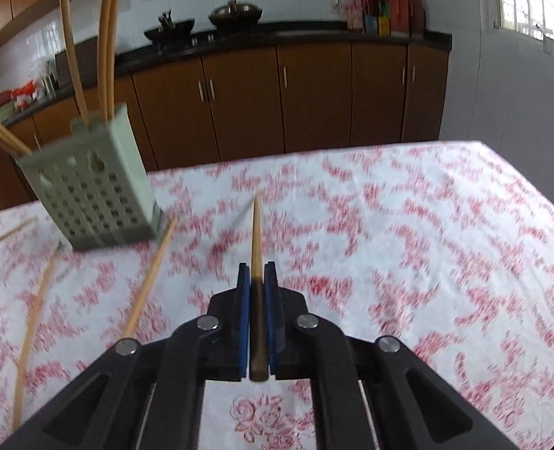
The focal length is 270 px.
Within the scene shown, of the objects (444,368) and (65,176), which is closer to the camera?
(444,368)

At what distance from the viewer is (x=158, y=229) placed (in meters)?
0.282

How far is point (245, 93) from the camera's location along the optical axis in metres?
1.225

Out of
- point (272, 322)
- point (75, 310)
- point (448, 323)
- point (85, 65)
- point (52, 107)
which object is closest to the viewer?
point (272, 322)

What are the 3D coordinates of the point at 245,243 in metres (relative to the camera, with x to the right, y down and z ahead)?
(-0.032, 0.019, 0.266)

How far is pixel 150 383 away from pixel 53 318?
232 millimetres

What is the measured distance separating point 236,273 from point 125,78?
1324 millimetres

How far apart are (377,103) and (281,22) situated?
0.863 meters

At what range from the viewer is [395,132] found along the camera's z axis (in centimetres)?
151.8

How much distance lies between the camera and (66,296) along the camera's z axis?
0.209 m

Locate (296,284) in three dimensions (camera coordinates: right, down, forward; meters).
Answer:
(0.018, 0.052, 0.224)

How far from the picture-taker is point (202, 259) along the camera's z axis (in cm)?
25.2

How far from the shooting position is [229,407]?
14.7 cm

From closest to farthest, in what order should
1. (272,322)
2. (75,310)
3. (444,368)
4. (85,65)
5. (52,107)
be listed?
(272,322)
(444,368)
(75,310)
(52,107)
(85,65)

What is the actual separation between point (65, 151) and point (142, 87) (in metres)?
1.206

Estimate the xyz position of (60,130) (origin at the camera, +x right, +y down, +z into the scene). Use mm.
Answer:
(-1257, -535, 1080)

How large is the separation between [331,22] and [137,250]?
195.2cm

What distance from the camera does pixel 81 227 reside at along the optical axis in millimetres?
239

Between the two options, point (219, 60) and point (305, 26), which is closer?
point (219, 60)

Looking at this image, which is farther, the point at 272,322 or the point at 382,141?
the point at 382,141

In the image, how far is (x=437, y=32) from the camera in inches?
45.58

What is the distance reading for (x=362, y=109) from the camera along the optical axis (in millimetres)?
1384

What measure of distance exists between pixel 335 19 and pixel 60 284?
2067mm
